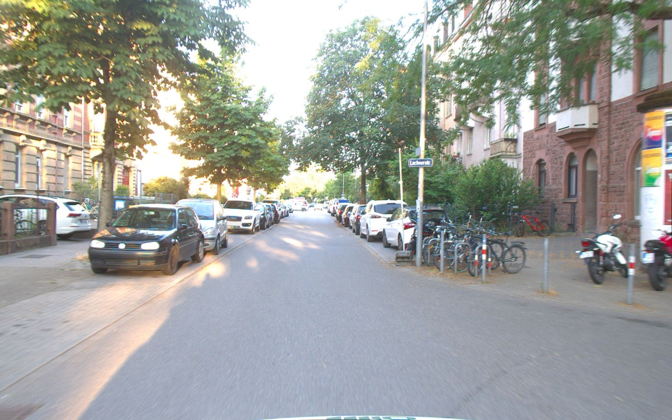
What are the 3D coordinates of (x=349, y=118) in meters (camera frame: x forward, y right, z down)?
(38.44, 0.56, -5.71)

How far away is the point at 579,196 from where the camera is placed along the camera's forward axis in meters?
25.3

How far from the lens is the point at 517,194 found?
2779 cm

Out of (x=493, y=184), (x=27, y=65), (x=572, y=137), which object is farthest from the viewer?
(x=493, y=184)

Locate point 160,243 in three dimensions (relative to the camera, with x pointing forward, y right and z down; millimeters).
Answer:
(11821, -3786, 741)

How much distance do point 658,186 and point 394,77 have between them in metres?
8.22

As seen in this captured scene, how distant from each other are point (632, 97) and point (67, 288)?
20165mm

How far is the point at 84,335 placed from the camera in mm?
6874

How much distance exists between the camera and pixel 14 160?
92.1ft

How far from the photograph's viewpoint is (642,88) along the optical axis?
20928 mm

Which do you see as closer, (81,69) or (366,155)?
(81,69)

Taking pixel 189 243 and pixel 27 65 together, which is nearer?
pixel 189 243

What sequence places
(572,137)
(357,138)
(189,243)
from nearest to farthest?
(189,243), (572,137), (357,138)

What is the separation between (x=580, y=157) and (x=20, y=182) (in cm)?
2764

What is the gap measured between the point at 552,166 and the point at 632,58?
17.5 m

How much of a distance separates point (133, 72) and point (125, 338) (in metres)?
8.07

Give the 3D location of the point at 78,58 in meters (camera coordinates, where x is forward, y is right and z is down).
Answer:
(12.61, -5.86, -3.14)

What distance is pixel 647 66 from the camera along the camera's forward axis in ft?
67.9

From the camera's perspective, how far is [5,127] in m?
27.1

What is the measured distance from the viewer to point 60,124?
1312 inches

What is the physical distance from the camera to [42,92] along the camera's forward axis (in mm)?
13125

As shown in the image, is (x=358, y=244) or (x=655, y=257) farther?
(x=358, y=244)

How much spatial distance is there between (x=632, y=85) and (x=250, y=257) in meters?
15.7
